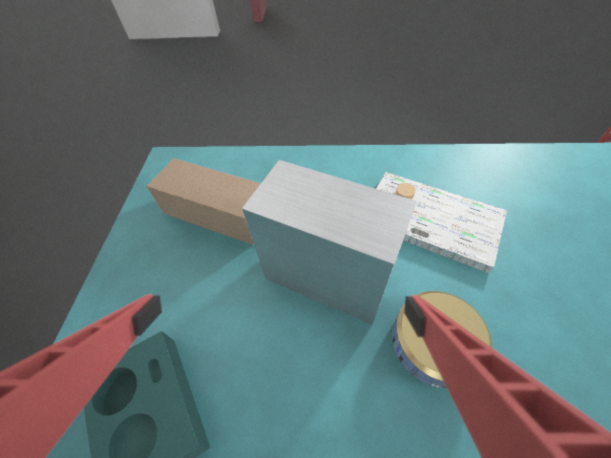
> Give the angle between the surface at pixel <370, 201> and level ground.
About 0 degrees.
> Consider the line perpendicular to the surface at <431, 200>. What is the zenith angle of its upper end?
About 0 degrees.
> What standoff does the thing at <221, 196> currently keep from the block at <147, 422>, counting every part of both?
About 5.4 in.
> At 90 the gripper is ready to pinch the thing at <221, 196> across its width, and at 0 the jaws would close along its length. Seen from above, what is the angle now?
About 23 degrees.
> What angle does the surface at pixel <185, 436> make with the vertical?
About 90 degrees.
